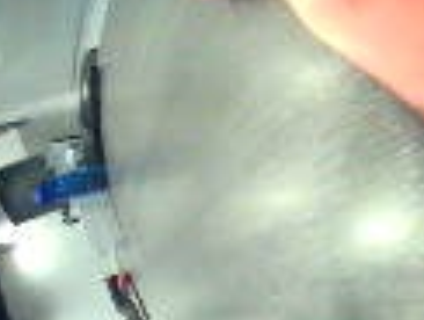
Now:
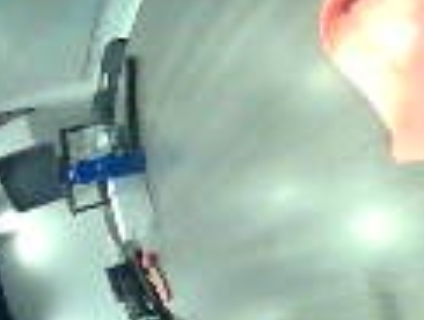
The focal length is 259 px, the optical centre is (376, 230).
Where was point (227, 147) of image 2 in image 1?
[148, 167]
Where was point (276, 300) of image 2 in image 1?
out of view
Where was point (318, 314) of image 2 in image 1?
out of view
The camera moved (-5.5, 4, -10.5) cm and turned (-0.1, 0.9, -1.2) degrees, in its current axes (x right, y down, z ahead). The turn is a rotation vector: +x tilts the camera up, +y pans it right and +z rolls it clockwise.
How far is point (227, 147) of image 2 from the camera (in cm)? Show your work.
Same point in image 1: (148, 167)
Lens distortion: too large to triangulate
Estimated depth ≈ 34.2 cm
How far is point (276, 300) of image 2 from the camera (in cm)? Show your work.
Same point in image 1: out of view, so can't triangulate
Estimated depth ≈ 38.0 cm
